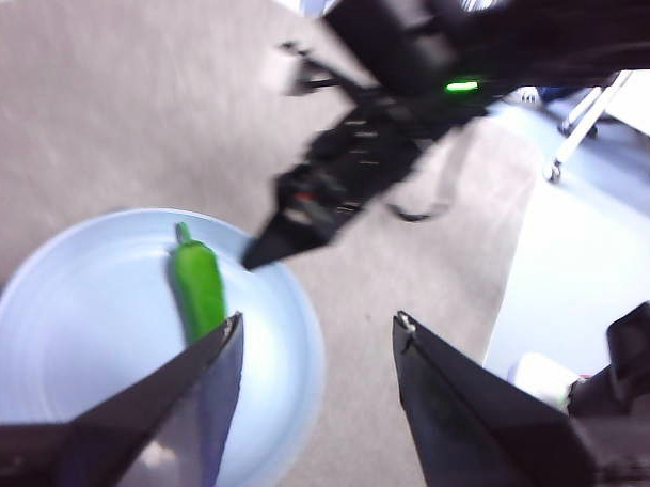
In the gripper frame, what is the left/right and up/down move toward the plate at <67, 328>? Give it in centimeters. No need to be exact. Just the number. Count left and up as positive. (15, -9)
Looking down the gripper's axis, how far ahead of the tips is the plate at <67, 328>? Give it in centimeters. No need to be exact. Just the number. 15
